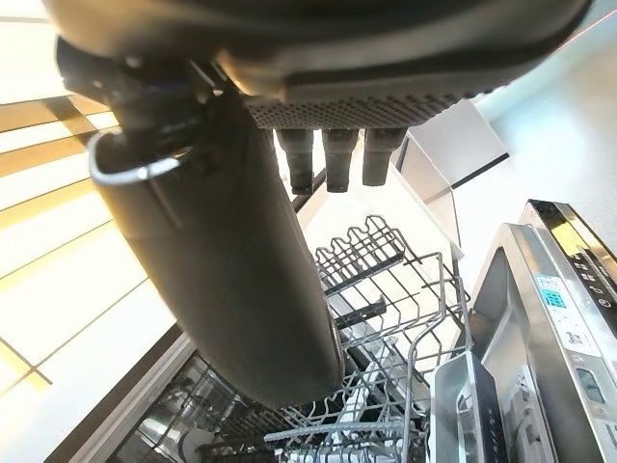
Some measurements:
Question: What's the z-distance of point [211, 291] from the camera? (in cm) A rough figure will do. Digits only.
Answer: 6

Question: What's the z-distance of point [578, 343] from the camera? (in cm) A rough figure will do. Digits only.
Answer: 23

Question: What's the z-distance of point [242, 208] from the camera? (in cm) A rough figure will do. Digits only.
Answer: 6

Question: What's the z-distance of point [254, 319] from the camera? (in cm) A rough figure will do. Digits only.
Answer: 7

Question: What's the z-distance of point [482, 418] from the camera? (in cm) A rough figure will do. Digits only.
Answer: 27

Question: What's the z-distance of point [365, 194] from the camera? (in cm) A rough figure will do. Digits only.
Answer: 108

